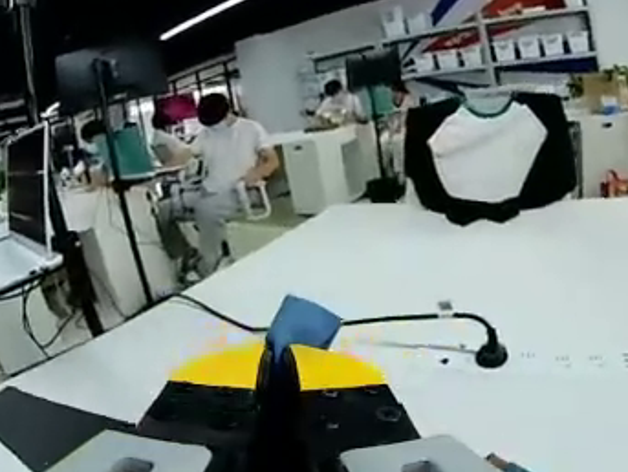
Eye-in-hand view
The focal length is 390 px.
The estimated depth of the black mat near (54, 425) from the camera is 0.341m.
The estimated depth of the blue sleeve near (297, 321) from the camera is 0.140m.
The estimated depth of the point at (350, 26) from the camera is 5.036m.
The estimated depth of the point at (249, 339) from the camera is 0.522m.
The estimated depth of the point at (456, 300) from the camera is 0.526m.
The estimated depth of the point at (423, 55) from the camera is 4.590m.
